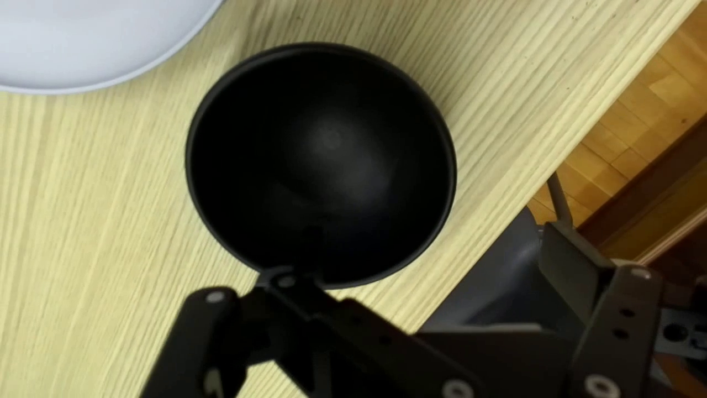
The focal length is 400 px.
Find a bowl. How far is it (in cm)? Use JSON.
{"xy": [322, 163], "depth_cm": 22.9}
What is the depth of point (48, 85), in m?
0.211
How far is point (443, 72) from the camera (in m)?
0.217
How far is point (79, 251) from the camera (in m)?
0.282
